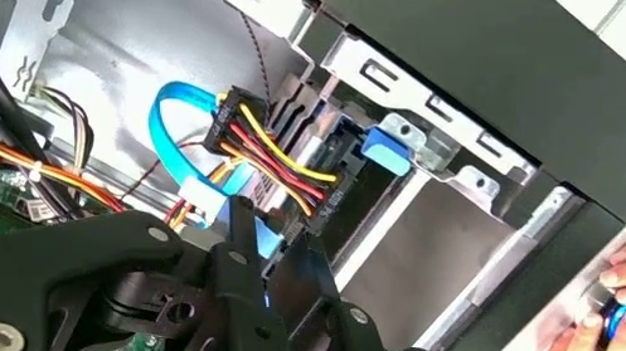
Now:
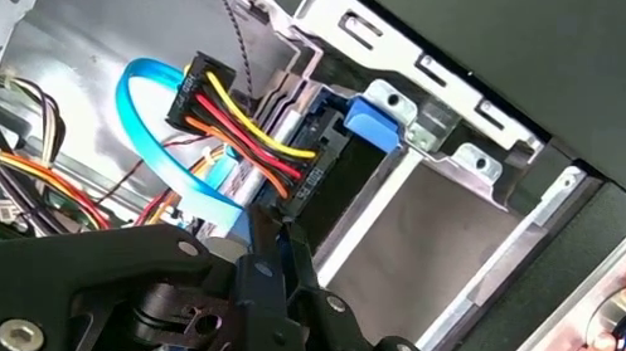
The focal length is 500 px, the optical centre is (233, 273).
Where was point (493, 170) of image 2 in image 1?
[491, 188]
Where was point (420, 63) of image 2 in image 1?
[430, 103]
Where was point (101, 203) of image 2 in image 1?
[123, 199]
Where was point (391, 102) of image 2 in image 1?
[403, 132]
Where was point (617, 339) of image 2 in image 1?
[604, 318]
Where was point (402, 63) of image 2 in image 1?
[414, 103]
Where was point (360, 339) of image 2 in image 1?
[381, 349]
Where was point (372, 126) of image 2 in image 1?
[386, 155]
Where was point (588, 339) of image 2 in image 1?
[576, 319]
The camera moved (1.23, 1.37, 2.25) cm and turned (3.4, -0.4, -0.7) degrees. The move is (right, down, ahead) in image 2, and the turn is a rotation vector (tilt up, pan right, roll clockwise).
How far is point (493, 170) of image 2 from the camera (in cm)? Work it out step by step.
Same point in image 1: (491, 188)
Lens distortion: small
With the camera's turn undone = (491, 188) rotated by (-3.4, 0.4, 0.7) degrees = (494, 221)
Parallax in y = 221 - 170 = 51 px
Pixels from centre = 221 - 273 = -52 px
Depth = (focal length × move down - pixels from centre × move ahead) / parallax = (500 × 1.37 - (-52) × 2.25) / 51 = (685 - (-117)) / 51 = 802 / 51 = 15.7 cm
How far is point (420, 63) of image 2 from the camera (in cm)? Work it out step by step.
Same point in image 1: (430, 103)
Lens distortion: small
With the camera's turn undone = (430, 103) rotated by (-3.4, 0.4, 0.7) degrees = (432, 137)
Parallax in y = 137 - 63 = 74 px
Pixels from centre = 137 - 273 = -136 px
Depth = (focal length × move down - pixels from centre × move ahead) / parallax = (500 × 1.37 - (-136) × 2.25) / 74 = (685 - (-306)) / 74 = 991 / 74 = 13.4 cm
